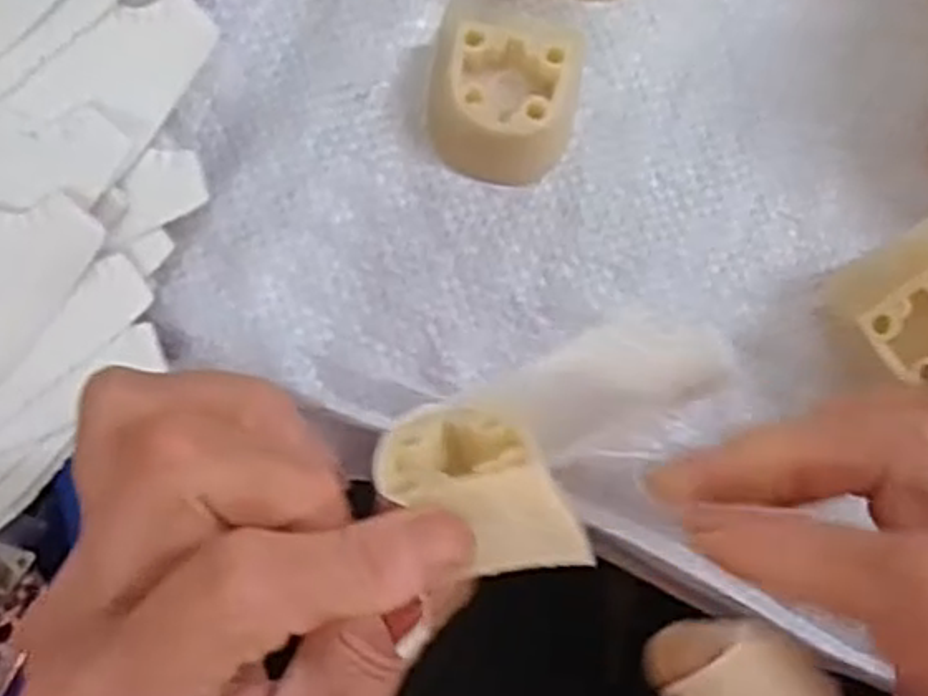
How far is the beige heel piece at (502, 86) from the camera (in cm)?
27.5
